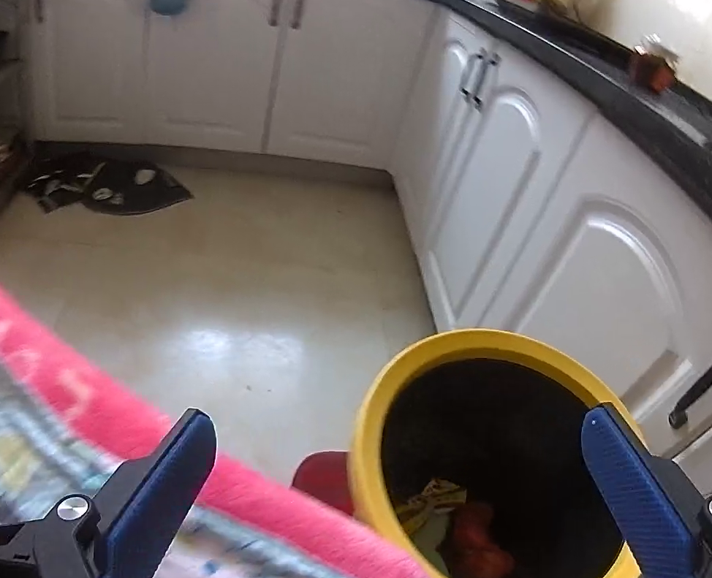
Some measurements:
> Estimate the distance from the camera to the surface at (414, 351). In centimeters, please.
37.0 cm.
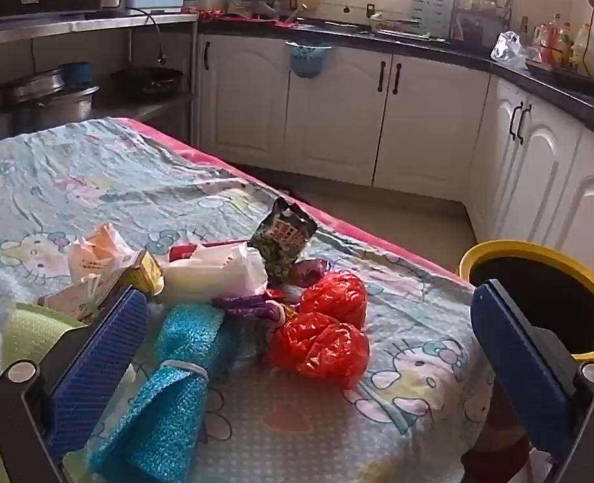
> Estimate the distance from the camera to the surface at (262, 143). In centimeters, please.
172.9 cm.
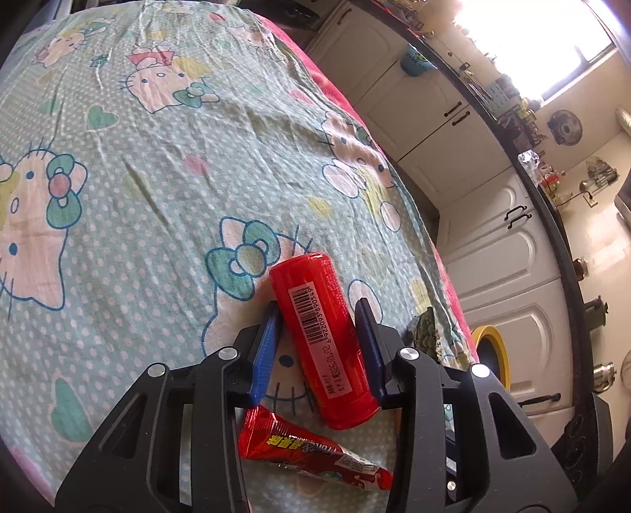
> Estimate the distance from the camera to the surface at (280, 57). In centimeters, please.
23.1 cm.
